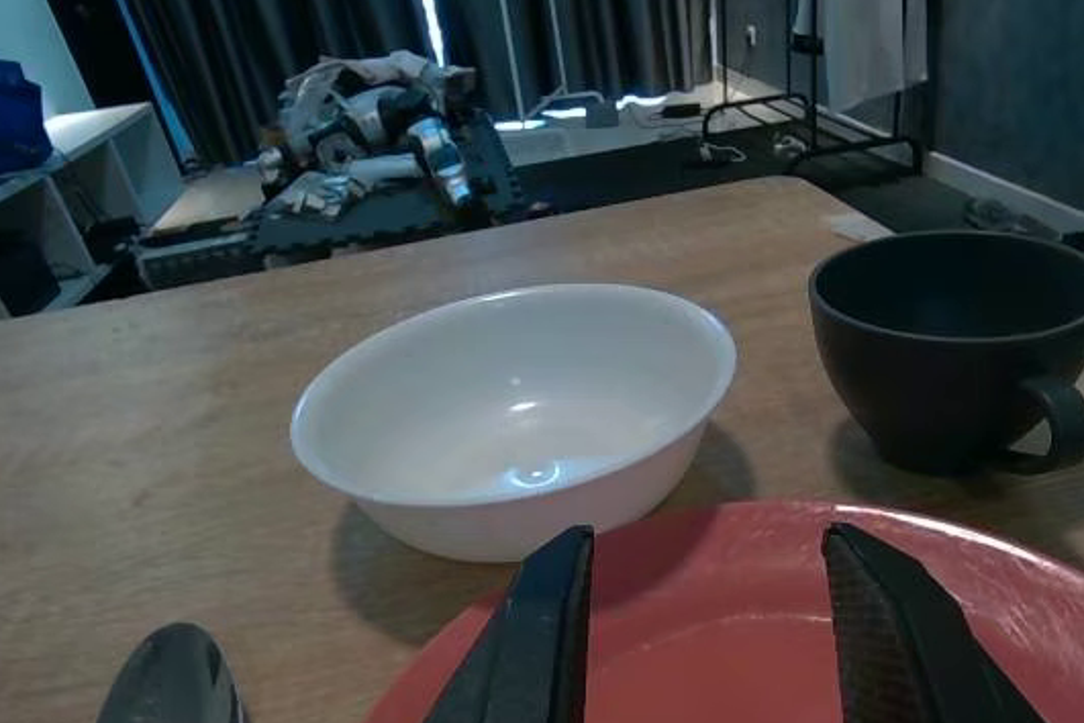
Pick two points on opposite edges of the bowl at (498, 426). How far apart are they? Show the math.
Physical size ≈ 13.7 cm
Opposite edges: (327, 485), (734, 346)
Apparent size = √((734 − 327)² + (485 − 346)²) = 430 px
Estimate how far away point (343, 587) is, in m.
0.281
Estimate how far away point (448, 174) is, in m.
1.445
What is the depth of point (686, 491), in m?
0.304
